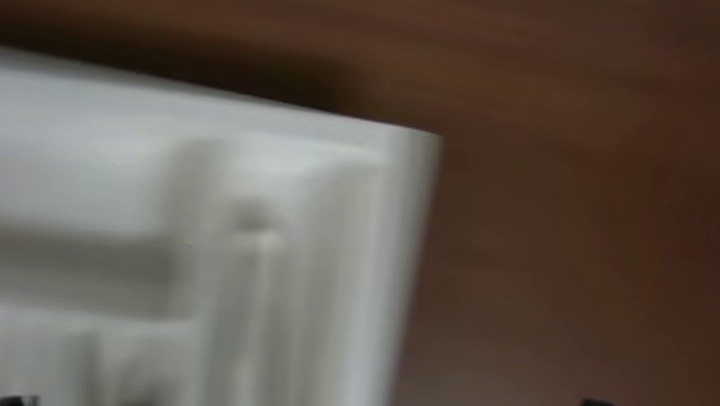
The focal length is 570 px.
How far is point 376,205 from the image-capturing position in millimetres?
283

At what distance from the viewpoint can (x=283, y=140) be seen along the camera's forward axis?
0.281 meters

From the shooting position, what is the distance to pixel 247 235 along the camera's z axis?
0.307 meters

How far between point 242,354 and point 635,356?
23.6 cm

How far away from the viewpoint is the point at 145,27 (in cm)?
31.1

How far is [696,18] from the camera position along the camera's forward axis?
372 millimetres

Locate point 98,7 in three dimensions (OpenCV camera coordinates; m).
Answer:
(-0.147, -0.110, 0.307)

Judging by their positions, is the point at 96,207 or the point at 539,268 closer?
the point at 96,207

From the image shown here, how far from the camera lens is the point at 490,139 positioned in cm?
34.6

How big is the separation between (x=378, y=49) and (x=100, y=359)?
0.775 ft

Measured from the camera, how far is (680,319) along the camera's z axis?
36.4cm

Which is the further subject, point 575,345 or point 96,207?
point 575,345

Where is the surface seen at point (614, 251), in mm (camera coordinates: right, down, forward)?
(151, 29, 357)

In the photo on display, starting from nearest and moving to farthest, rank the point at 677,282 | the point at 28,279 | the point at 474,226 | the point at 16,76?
the point at 16,76
the point at 28,279
the point at 474,226
the point at 677,282

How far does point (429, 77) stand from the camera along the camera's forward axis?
340mm

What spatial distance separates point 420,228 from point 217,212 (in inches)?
4.62

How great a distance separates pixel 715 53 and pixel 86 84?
367mm

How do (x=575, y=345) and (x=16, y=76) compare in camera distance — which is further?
(x=575, y=345)

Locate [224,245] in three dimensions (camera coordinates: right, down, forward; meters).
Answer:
(-0.074, 0.023, 0.302)

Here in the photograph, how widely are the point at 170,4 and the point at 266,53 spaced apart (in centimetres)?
6.1

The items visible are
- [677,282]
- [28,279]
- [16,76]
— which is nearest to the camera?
[16,76]

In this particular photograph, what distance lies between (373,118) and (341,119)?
0.058 meters

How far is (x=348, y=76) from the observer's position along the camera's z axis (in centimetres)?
33.1
